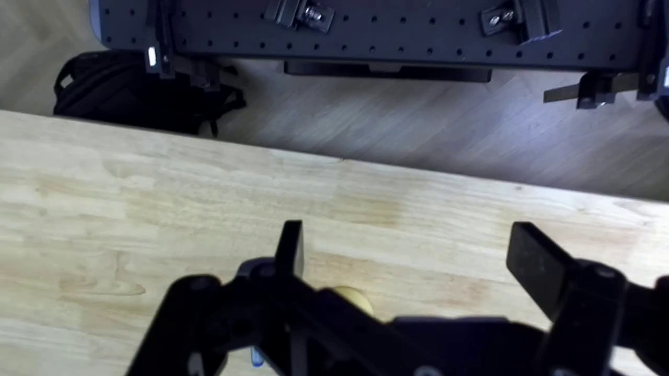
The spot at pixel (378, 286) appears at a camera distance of 54.7 centimeters.
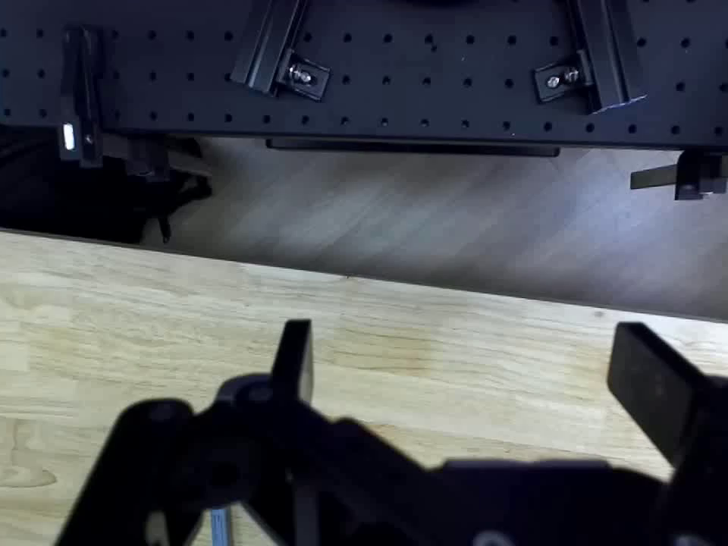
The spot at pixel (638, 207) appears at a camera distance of 124.6 centimeters.
